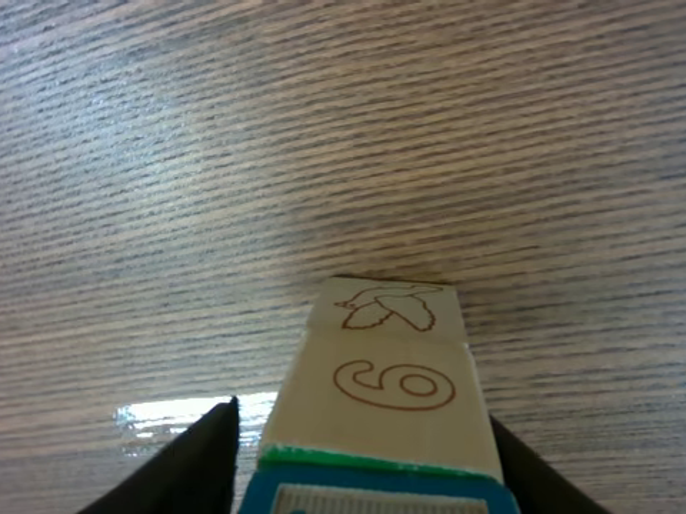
Between the tower at <390, 384> and point <17, 53>, the one closer to the camera is the tower at <390, 384>.
Between point <635, 50> and point <89, 281>, the one closer to the camera is point <635, 50>.
Between point <67, 436> and point <665, 74>, the one closer to the camera is point <665, 74>.
As the crow flies, point <89, 281> to the tower at <390, 384> is 89 mm.
The direct distance between point <665, 74> and point <635, 50> works out to 8 mm.
The actual distance between point <67, 436> and point <133, 300> is close to 56 mm.
distance from point <17, 53> to point <680, 319> is roughly 163 mm
